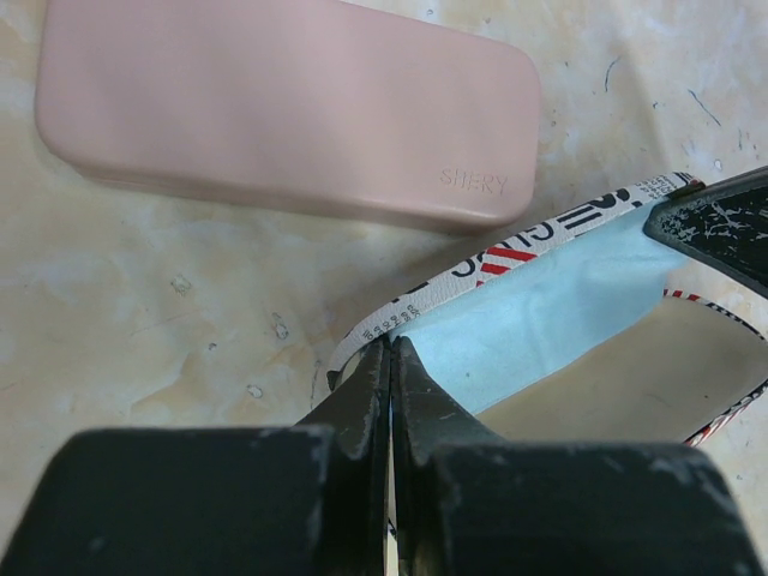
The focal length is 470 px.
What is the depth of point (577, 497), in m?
0.031
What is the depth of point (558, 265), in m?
0.177
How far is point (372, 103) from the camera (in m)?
0.157
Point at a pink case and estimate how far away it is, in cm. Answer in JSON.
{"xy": [329, 107], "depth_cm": 15.3}
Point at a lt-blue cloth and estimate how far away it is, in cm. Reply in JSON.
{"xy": [519, 329], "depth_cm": 18.2}
